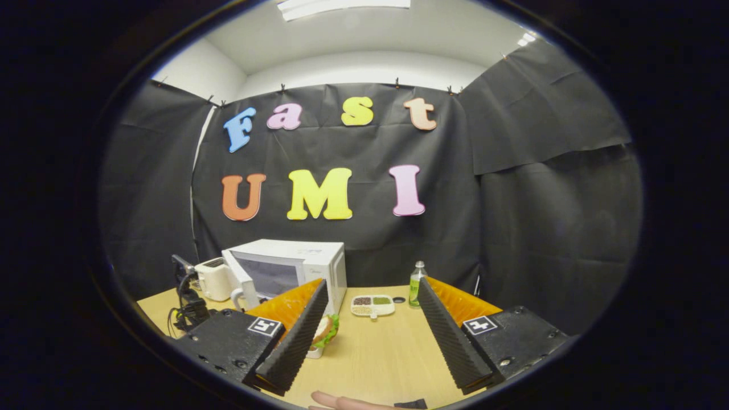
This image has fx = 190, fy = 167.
**Question:** Camera distance of the spot at (369, 321)? Roughly is fine.
**Answer:** Somewhere near 20 inches.

**Question:** Please determine how far apart the spot at (267, 270) and the divided dish at pixel (373, 304) are. Roughly is fine.
**Answer:** ~19 inches

**Question:** Which is the closer of the two, the spot at (385, 110) or the divided dish at pixel (373, 304)?
**Answer:** Going with the divided dish at pixel (373, 304).

**Question:** What's farther from the viewpoint: the spot at (422, 323) or the spot at (288, 91)?
**Answer:** The spot at (288, 91) sits farther back.

